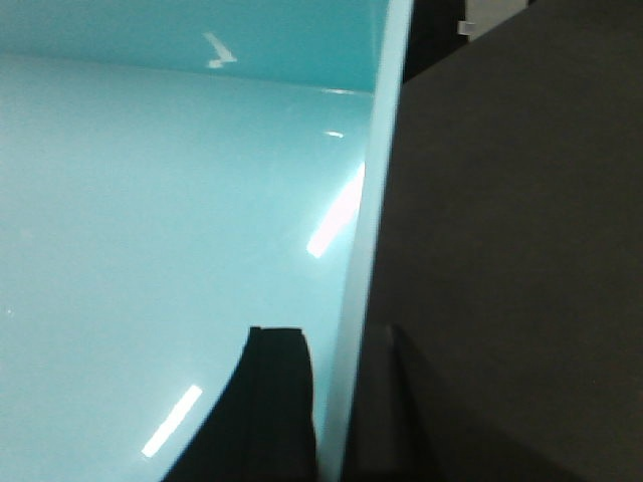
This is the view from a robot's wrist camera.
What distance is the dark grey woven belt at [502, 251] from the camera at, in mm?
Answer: 514 mm
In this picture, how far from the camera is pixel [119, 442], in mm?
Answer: 179 mm
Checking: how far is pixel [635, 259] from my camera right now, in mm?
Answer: 476 mm
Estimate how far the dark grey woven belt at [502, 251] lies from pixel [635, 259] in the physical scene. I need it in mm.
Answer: 117 mm
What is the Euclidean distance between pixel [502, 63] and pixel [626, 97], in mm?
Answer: 179 mm
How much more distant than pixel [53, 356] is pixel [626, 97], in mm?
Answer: 454 mm
